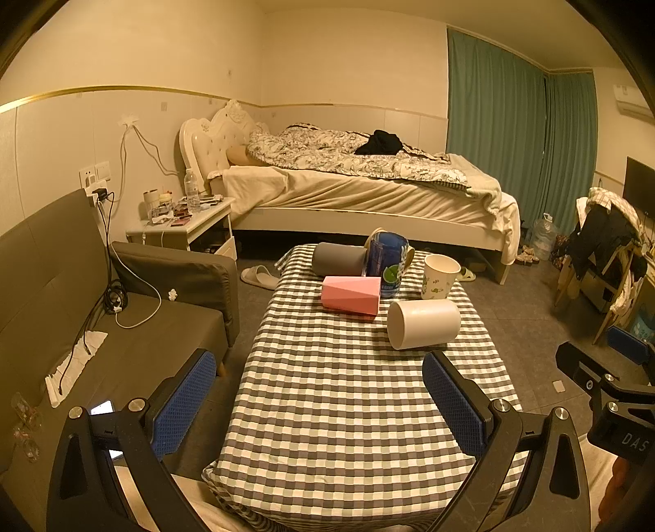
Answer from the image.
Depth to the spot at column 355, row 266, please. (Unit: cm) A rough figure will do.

47 centimeters.

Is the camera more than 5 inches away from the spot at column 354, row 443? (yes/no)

Yes.

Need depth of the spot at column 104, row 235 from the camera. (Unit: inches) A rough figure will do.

28 inches.

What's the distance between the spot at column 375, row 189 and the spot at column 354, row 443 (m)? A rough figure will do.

1.25 meters.

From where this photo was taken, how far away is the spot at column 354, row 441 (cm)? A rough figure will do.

24 centimeters.

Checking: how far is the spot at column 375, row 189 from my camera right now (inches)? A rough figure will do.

50 inches.

